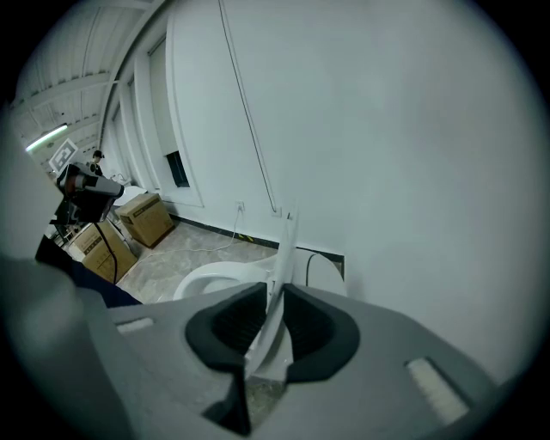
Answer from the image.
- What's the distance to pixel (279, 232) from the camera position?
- ~112.2 cm
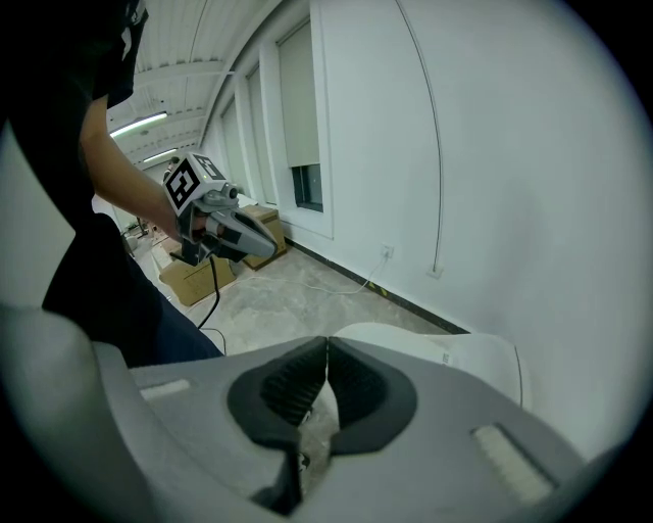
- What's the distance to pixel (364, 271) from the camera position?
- ~129.8 cm
